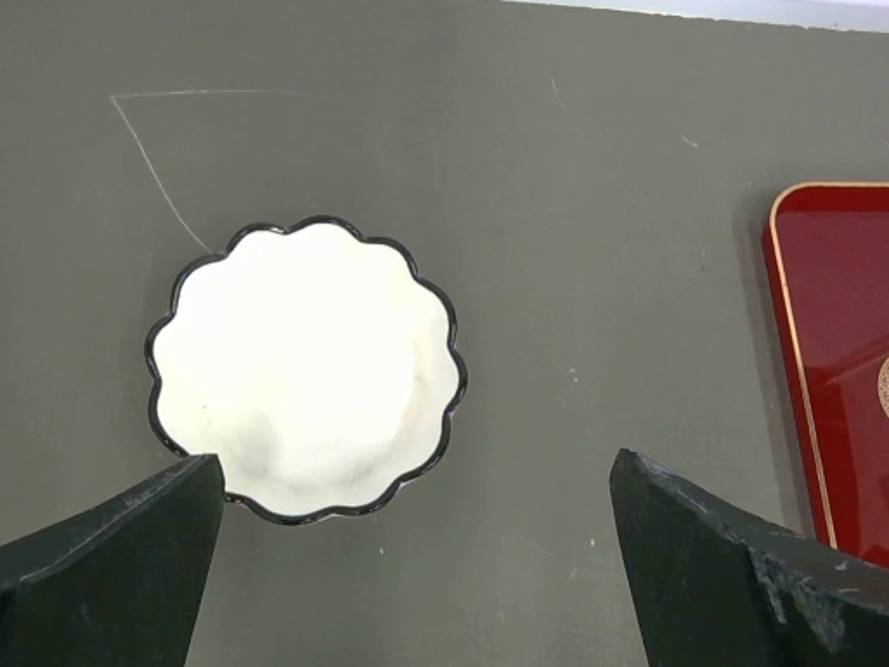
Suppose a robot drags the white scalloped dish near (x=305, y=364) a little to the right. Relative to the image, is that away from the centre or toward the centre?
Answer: Toward the centre
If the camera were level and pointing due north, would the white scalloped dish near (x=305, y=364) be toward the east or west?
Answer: West
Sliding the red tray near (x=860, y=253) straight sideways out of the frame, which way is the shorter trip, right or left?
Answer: Right
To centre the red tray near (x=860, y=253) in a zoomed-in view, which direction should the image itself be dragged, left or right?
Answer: Left
